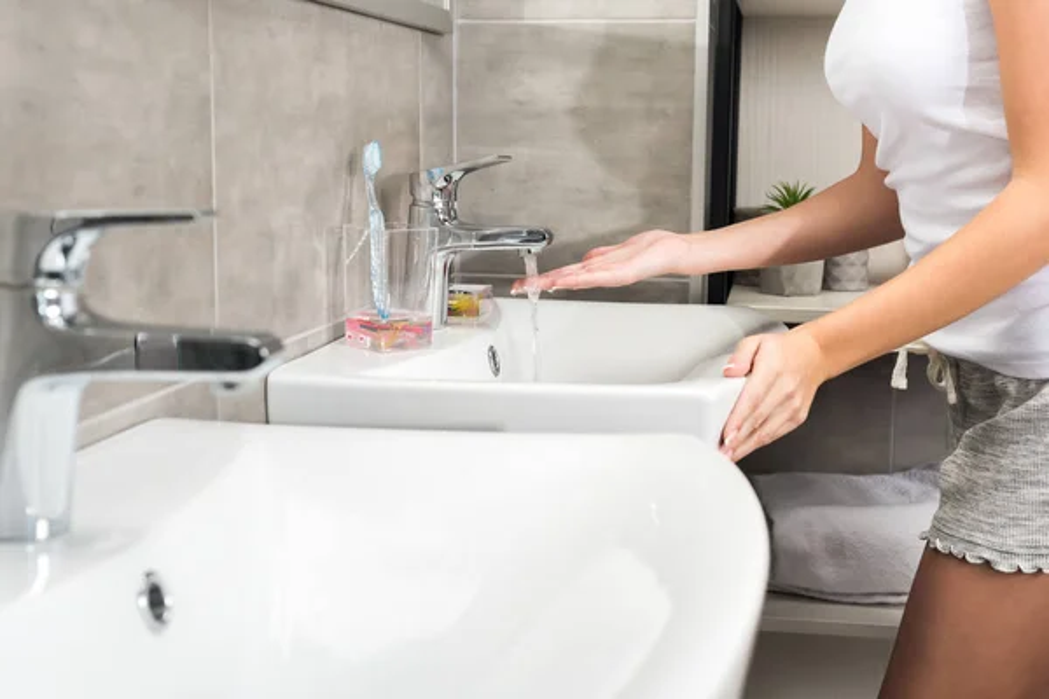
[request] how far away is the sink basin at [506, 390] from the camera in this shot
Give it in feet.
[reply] approx. 5.5 ft
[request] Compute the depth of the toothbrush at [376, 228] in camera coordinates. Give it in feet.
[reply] approx. 6.6 ft
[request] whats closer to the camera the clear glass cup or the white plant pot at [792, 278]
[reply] the clear glass cup
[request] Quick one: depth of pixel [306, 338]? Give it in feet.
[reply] approx. 6.3 ft
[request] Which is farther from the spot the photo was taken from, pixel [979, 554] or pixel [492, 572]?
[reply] pixel [979, 554]
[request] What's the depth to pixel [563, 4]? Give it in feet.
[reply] approx. 8.1 ft
